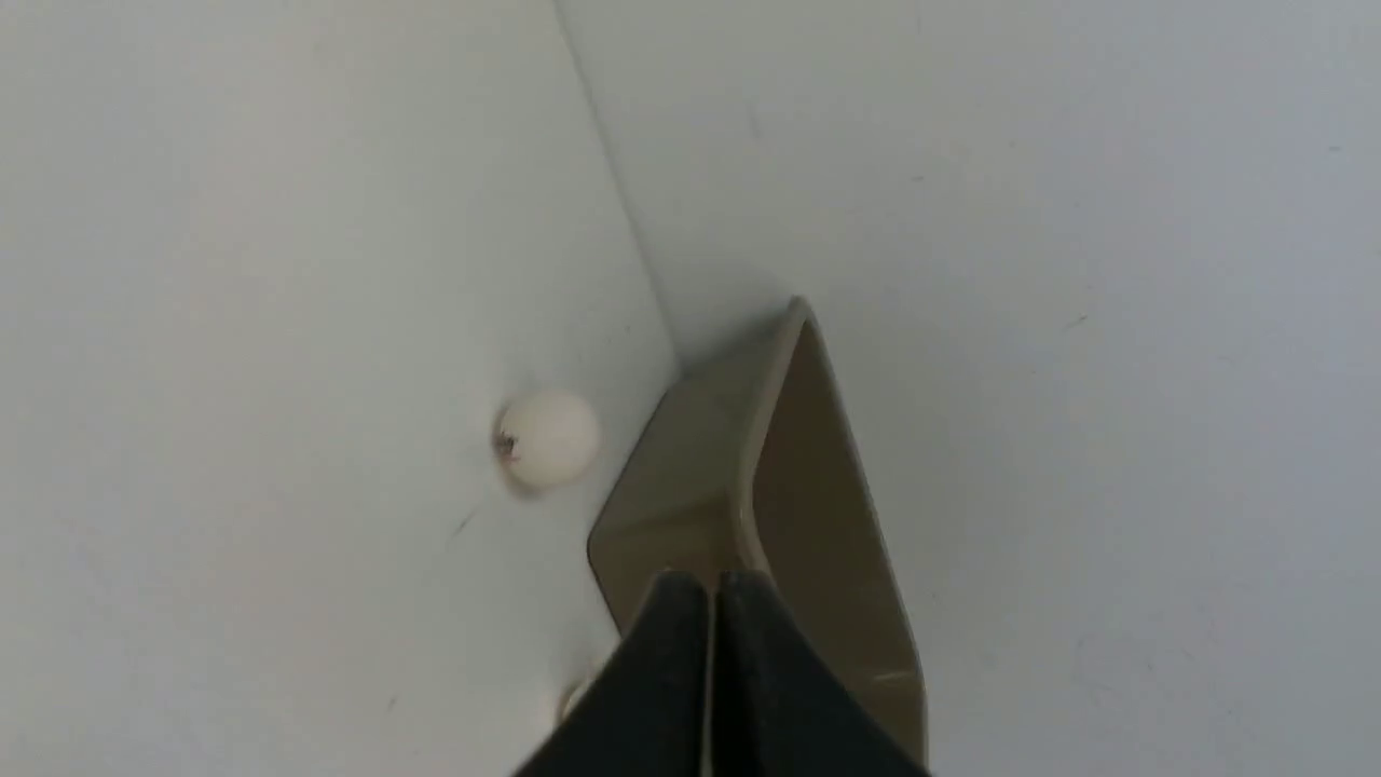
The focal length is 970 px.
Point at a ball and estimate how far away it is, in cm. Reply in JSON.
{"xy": [548, 424], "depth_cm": 37.5}
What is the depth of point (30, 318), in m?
0.22
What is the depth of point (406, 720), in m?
0.32
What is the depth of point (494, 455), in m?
0.39
